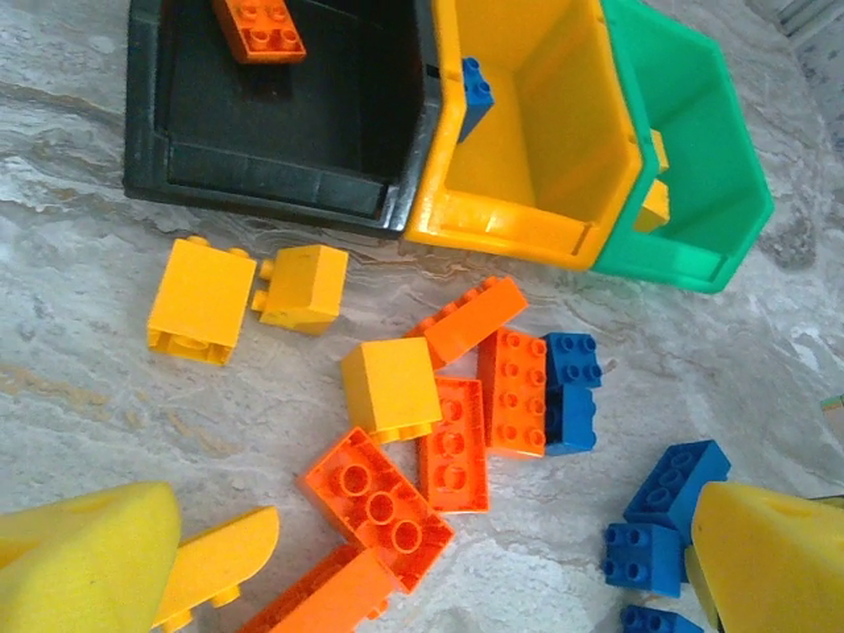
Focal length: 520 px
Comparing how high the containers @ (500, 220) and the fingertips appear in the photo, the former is higher.
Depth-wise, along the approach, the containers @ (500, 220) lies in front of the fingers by 0.196 meters.
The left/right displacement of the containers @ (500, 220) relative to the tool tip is 0.034 meters to the right.
